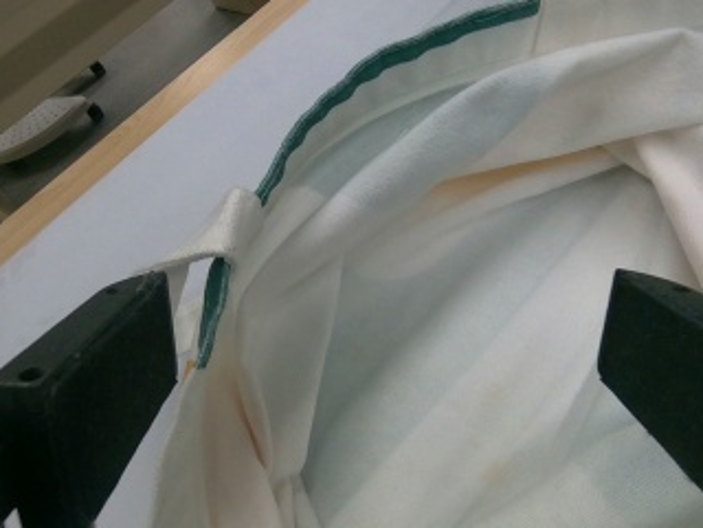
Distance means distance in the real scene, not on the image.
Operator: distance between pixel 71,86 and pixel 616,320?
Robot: Just about 223.2 centimeters.
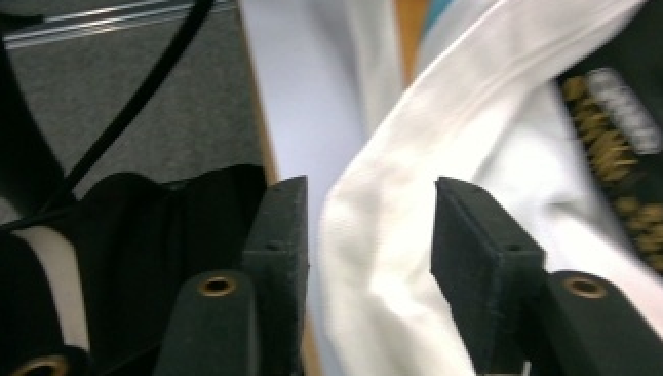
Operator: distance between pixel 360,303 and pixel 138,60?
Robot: Just about 107.1 centimeters.
